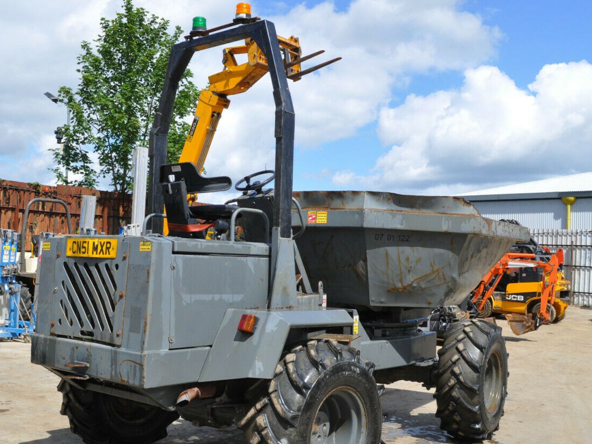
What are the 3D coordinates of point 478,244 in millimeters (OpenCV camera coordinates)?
(1586, 196, 6085)

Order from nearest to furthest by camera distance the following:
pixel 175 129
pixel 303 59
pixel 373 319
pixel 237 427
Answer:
pixel 237 427, pixel 373 319, pixel 303 59, pixel 175 129

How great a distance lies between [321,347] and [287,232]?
810 mm

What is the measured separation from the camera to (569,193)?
29.4 meters

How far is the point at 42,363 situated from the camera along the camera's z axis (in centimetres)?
453

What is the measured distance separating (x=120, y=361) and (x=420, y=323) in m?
3.57

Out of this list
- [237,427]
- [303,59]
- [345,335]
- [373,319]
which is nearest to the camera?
[237,427]

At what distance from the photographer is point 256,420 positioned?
409 cm

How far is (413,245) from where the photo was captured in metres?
5.59

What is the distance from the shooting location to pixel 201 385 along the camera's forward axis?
14.1 feet

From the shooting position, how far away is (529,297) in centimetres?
1621

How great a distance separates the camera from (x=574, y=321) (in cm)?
1954

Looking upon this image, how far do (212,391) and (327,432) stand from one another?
2.89 ft

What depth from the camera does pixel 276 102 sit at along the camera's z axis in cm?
468

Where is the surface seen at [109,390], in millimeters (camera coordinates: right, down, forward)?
(-1222, 1099, 4413)

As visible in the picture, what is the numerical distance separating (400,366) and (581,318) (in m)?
16.1

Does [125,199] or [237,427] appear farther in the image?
[125,199]

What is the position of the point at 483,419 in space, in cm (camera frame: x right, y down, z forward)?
(168, 177, 620)

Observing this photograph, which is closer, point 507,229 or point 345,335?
point 345,335

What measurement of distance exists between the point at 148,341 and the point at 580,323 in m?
17.3

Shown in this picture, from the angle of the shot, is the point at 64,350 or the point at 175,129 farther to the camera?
the point at 175,129

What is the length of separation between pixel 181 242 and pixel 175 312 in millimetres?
416

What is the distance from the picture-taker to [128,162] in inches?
772
